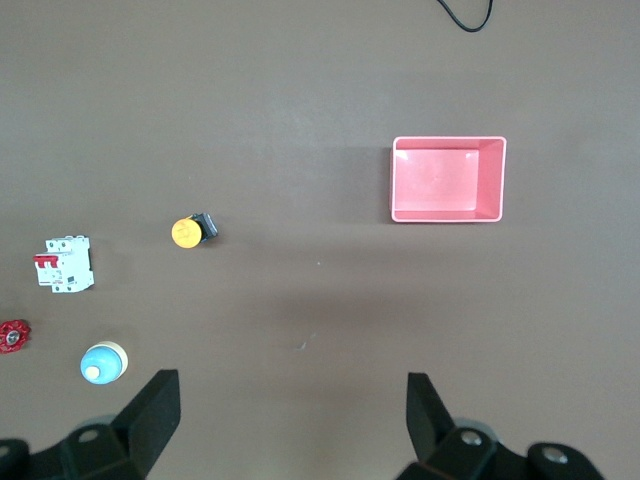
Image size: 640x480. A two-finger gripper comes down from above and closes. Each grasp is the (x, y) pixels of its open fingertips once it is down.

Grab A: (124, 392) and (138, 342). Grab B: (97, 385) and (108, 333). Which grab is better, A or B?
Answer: B

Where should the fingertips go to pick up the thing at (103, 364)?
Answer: [[89, 341], [124, 380]]

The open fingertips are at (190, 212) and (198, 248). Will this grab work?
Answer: Yes

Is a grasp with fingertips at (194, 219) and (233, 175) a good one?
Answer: No

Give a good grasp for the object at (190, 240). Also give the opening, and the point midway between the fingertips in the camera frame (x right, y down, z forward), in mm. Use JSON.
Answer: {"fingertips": [[186, 210], [201, 250]], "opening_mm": 59, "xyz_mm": [-177, -14, 532]}

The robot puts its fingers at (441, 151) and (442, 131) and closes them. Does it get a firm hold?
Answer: Yes

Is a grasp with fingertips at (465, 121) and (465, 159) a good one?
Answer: Yes

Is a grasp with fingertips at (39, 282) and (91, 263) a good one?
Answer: Yes

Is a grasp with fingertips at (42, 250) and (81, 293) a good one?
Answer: Yes

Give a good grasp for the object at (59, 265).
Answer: [[45, 238], [72, 296]]

